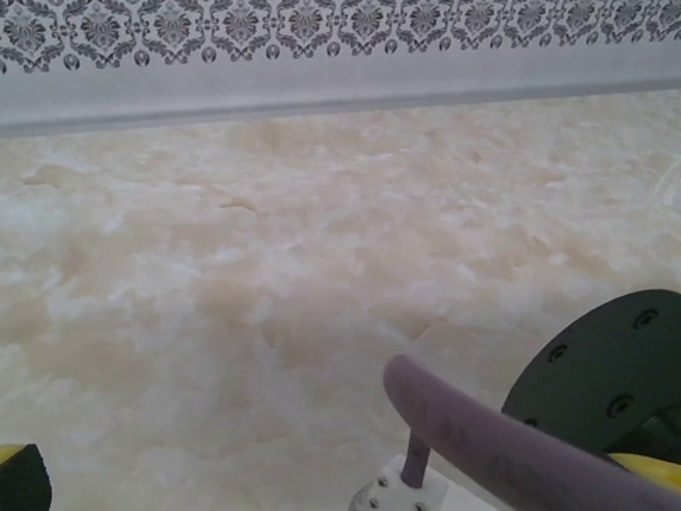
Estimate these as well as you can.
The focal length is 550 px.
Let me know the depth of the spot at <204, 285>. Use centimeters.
37.9 centimeters
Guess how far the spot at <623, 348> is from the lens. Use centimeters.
13.1 centimeters
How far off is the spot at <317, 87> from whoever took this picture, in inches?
22.1 inches
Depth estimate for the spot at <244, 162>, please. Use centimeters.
47.4 centimeters
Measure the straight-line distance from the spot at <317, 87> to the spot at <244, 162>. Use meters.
0.139 meters
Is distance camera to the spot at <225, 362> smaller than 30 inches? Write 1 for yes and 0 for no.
1
